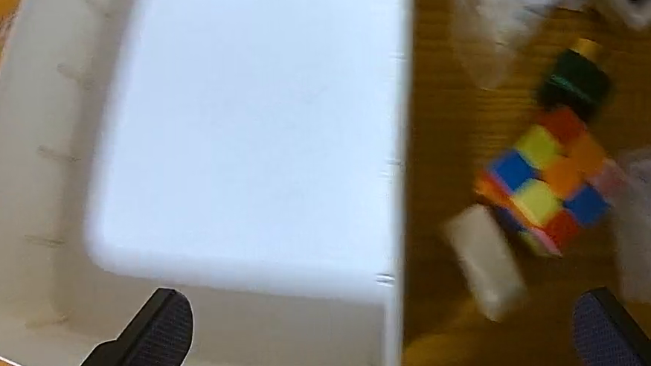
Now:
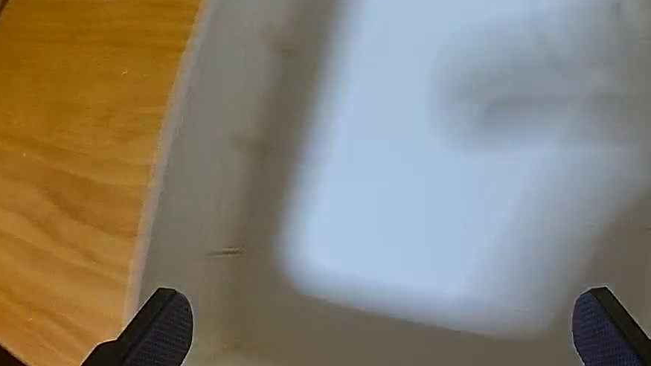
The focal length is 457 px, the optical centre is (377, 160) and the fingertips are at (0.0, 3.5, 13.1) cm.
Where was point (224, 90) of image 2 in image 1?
[27, 114]
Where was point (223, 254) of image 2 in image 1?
[42, 242]
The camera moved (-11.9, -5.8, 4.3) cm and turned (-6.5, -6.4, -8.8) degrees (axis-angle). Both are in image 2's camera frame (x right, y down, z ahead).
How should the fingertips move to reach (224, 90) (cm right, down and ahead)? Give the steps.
Same point in image 1: (27, 114)
Lens distortion: too large to triangulate
Estimated depth ≈ 20.0 cm
Right of the camera ≈ -7.1 cm
Down from the camera ≈ -3.2 cm
Offset = (right, down, depth) − fingertips = (-7.1, -3.2, 20.0) − (0.0, 3.5, 13.1) = (-7.1, -6.7, 6.9) cm
Between the fingers? no
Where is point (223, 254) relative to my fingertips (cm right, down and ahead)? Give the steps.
Same point in image 1: (42, 242)
Lens distortion: large, but it mostly cancels out here
Corrected for the turn = (42, 242) rotated by (6.5, 6.4, 8.8) degrees = (113, 141)
Shift in y = 141 − 254 = -113 px
Pixels from centre = 141 − 160 = -19 px
Depth = (focal length × move down − pixels from centre × move ahead) ÷ shift = (457 × (-5.8) − (-19) × 4.3) ÷ (-113) = (-2650.6 − (-81.7)) ÷ (-113) = -2568.9 ÷ (-113) = 22.7 cm
Right of the camera ≈ -8.1 cm
Down from the camera ≈ 4.9 cm
Offset = (right, down, depth) − fingertips = (-8.1, 4.9, 22.7) − (0.0, 3.5, 13.1) = (-8.1, 1.4, 9.6) cm
Between the fingers? no
